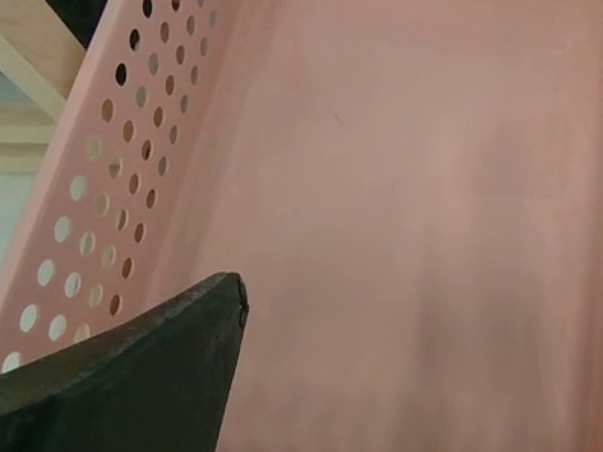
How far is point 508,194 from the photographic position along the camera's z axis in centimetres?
28.0

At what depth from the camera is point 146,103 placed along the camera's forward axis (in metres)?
0.268

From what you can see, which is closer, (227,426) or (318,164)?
(227,426)

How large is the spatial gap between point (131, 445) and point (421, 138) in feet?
0.727

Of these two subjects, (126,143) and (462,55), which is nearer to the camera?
(126,143)

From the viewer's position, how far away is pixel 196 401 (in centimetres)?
12.7

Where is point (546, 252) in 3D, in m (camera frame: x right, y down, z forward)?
(0.105, 0.012, 0.269)

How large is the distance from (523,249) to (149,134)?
0.160 metres

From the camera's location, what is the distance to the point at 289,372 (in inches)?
10.71

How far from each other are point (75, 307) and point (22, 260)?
0.034 meters

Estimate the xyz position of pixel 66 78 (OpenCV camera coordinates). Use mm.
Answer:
(-77, -50, 237)

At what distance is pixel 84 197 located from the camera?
9.47 inches

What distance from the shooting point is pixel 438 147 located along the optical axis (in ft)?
0.963

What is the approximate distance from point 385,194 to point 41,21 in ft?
0.473

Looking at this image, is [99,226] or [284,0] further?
[284,0]

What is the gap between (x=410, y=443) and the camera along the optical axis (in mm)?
255

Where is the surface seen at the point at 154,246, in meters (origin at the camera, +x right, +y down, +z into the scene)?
(-0.059, 0.008, 0.291)

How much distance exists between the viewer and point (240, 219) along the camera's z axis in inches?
11.72

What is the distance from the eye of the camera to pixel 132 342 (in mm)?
106

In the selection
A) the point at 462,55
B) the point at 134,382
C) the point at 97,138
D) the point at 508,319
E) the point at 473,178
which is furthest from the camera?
the point at 462,55

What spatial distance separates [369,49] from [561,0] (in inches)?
3.94

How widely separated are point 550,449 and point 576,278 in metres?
0.071

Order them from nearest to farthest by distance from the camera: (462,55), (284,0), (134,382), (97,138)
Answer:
(134,382) < (97,138) < (462,55) < (284,0)
